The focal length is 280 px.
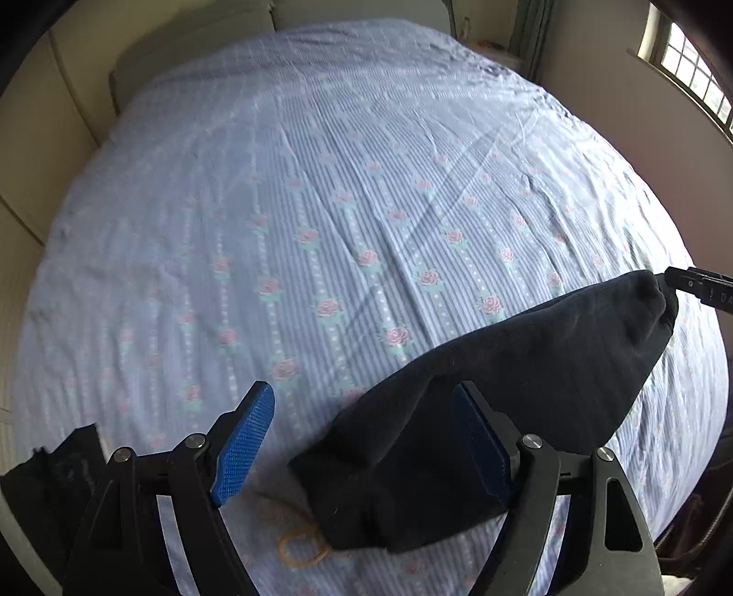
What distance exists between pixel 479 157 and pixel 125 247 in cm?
56.9

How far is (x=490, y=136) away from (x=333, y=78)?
0.397 meters

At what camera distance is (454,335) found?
10.15 inches

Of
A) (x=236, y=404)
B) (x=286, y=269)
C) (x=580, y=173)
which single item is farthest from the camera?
(x=580, y=173)

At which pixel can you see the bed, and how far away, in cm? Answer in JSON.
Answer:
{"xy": [320, 160], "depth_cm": 35.5}

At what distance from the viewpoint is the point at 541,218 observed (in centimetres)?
32.1

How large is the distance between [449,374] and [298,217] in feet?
0.786

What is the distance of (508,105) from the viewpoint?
0.474 metres

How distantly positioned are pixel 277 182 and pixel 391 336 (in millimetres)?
253

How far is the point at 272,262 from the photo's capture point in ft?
0.952

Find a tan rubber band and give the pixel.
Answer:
[300,548]

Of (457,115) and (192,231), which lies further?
(457,115)

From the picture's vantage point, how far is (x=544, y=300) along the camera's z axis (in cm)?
27.2

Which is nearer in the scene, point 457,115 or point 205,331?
point 205,331

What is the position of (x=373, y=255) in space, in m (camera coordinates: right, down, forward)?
(0.009, -0.058, 0.292)

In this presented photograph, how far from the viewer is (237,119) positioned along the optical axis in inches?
16.78

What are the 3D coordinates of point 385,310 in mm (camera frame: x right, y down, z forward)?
(20, -1, 268)

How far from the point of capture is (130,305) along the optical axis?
0.896 ft

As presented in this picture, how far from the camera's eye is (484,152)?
0.375m
